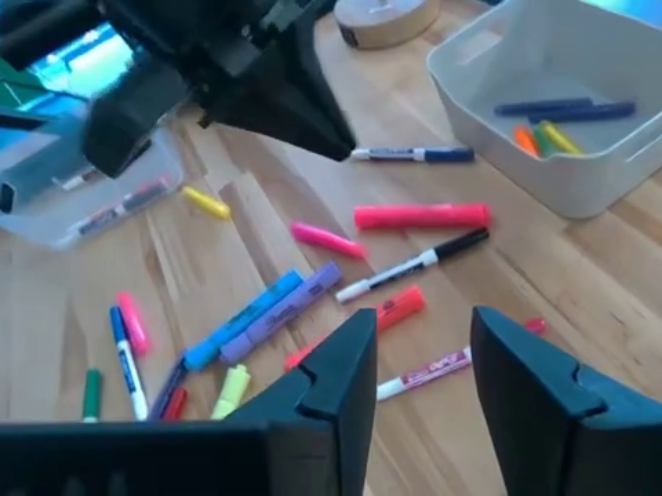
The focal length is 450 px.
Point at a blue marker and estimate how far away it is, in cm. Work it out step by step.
Position in the image: (202, 353)
Edge pixels: (186, 366), (300, 276)
Size in the image = √((300 - 186)² + (366 - 276)²) = 145 px
Real size ≈ 11.8 cm
Depth = focal length · real size / size in the image = 450 · 11.8 / 145 = 36.6 cm
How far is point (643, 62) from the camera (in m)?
0.36
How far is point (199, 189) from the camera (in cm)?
51.9
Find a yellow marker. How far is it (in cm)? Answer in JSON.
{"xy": [235, 385], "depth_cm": 34.5}
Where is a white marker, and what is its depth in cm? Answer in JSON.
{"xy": [455, 360], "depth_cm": 32.0}
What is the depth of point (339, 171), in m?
0.47
